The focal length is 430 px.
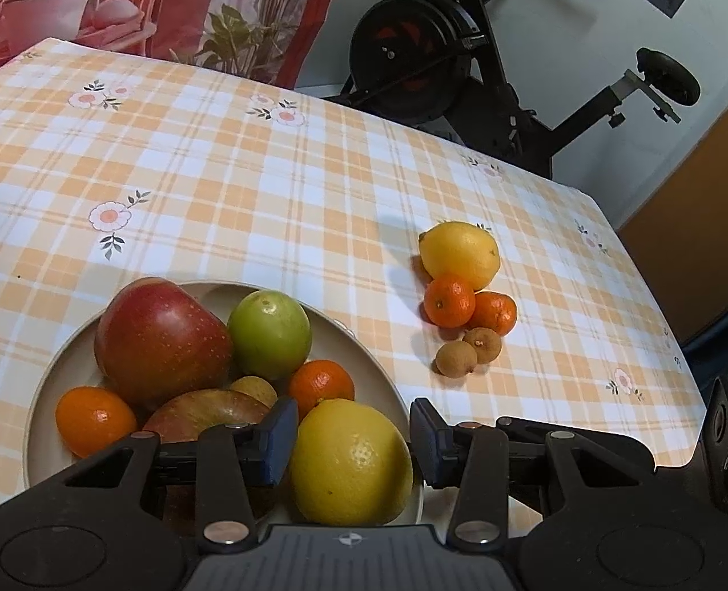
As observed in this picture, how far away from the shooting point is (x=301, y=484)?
0.143 meters

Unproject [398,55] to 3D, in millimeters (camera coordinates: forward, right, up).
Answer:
(1278, 120, 811)

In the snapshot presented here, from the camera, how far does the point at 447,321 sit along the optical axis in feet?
0.985

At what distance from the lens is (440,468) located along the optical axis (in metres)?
0.104

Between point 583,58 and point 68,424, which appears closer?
point 68,424

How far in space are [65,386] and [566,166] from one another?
1.554m

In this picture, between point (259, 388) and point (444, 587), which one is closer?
point (444, 587)

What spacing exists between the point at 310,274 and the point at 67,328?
0.548 feet

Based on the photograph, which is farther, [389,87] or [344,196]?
[389,87]

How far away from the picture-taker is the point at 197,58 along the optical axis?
2.277ft

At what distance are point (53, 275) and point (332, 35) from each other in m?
1.488

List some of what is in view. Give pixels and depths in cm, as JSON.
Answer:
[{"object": "yellow lemon", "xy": [350, 462], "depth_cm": 14.0}, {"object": "beige plate", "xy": [367, 362], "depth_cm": 23.9}, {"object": "checked tablecloth", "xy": [246, 187], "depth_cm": 32.7}, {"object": "red apple", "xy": [159, 341], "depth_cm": 16.2}, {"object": "green fruit", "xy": [270, 334], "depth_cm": 20.2}]

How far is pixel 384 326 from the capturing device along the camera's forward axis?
296 mm

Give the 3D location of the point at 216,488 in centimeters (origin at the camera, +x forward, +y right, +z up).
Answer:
(7.2, -2.8, -3.7)

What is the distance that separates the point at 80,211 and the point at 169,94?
191 mm

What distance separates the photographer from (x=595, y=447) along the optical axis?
0.280 feet

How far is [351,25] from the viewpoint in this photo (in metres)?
1.373

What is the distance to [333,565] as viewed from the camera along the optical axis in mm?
52
